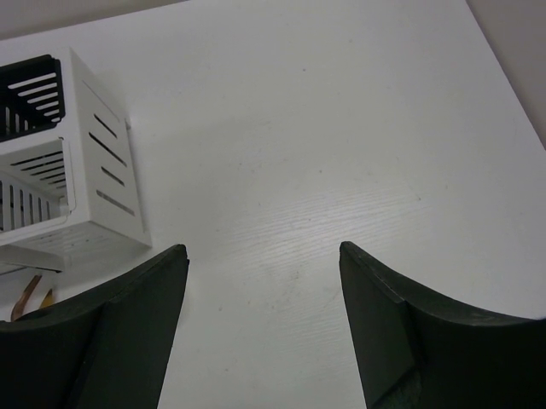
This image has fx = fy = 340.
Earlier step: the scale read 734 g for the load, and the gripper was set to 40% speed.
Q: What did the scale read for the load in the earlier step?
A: 734 g
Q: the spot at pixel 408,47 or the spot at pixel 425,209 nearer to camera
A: the spot at pixel 425,209
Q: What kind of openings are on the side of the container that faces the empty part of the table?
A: It has a column of narrow, slanted slots cut through it.
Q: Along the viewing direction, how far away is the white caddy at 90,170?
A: 30.0 cm
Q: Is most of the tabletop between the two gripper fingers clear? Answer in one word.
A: Yes
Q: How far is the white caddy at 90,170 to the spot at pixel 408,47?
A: 44.3 cm
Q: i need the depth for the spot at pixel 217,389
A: 35.4 cm
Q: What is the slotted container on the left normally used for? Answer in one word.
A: Storage
